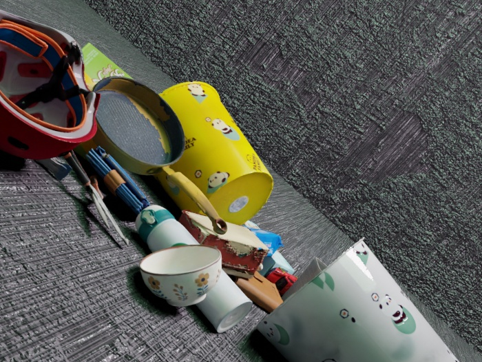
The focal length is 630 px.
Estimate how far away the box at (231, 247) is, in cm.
110.9
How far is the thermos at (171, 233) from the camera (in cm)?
96.1
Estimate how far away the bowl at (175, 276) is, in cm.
87.1
